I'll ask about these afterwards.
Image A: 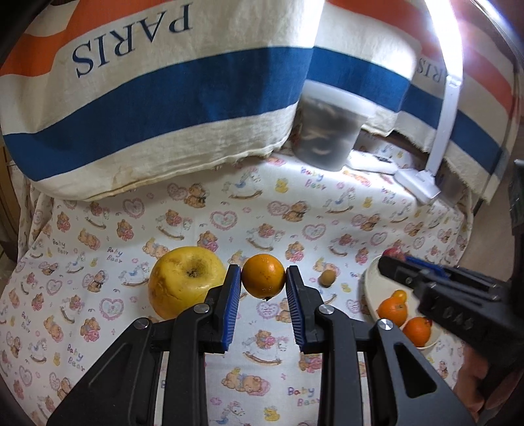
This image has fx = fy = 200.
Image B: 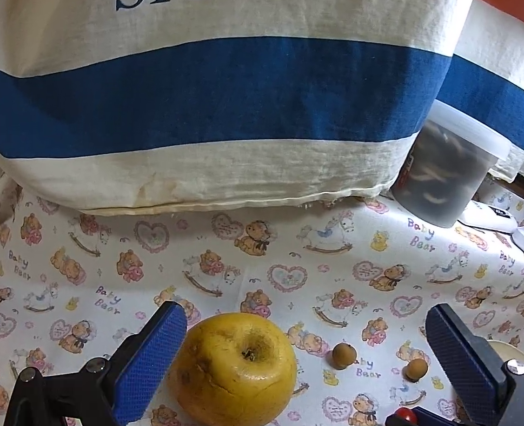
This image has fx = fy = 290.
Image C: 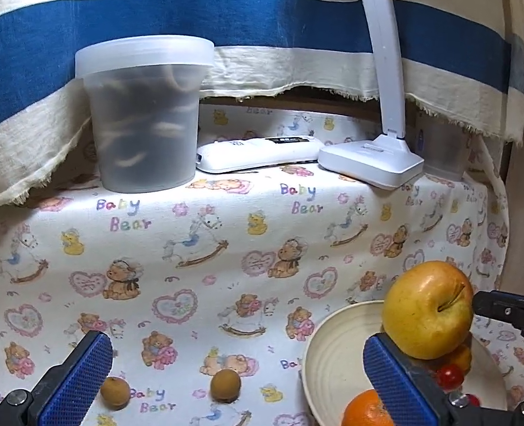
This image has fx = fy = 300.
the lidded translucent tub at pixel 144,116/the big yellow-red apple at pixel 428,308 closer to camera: lidded translucent tub
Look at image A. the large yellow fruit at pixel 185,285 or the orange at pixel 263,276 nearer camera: orange
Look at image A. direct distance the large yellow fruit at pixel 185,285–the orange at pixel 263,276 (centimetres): 9
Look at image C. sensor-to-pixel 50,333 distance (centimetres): 19
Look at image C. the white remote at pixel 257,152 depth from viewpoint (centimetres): 27
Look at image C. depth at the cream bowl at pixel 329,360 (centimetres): 24
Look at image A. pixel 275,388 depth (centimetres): 16
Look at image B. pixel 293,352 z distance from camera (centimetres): 18
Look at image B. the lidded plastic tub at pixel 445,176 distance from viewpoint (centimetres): 22
